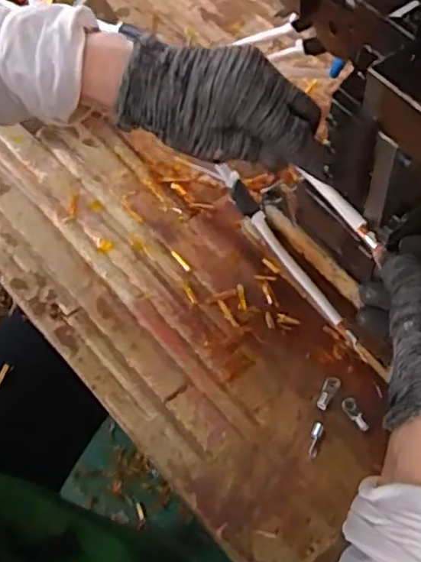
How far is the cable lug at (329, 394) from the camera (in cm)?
47.8
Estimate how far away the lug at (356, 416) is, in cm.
47.0
